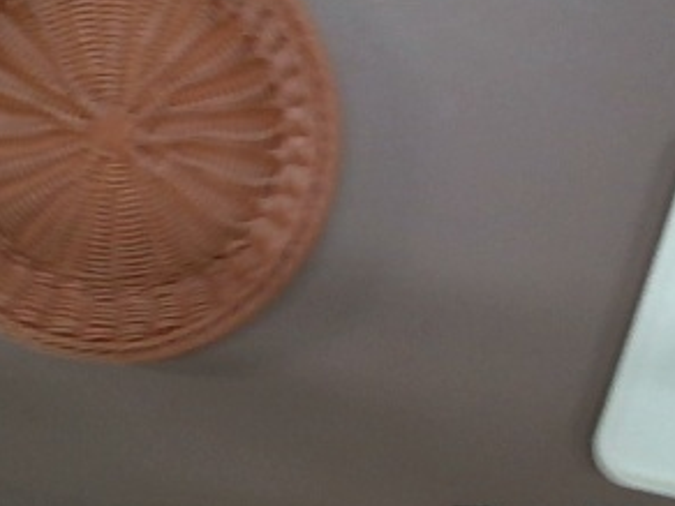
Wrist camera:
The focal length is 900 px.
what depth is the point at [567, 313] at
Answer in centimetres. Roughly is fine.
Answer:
Roughly 64 centimetres.
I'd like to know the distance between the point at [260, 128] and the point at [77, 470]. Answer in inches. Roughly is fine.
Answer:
The distance is about 11 inches.
